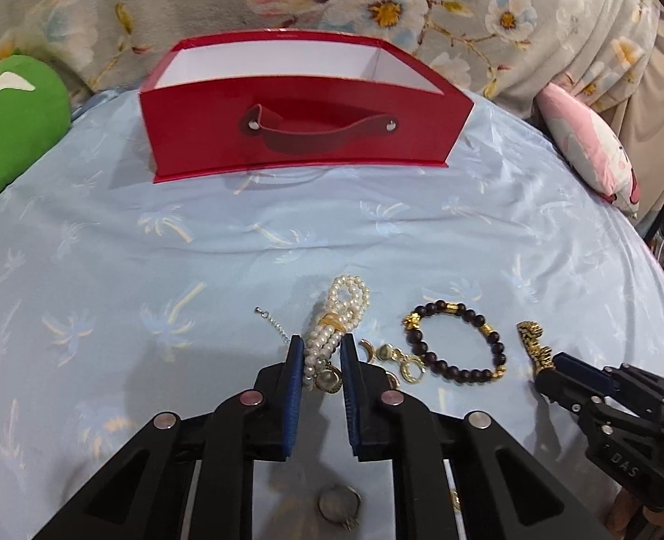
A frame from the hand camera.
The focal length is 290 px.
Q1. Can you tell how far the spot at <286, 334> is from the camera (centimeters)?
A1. About 15.3 centimeters

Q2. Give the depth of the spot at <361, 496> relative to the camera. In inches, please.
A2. About 4.1 inches

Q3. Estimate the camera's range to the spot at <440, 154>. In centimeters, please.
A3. About 30.4 centimeters

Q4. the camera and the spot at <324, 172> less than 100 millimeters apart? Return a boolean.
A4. False

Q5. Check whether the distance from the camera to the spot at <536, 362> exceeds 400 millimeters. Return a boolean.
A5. False

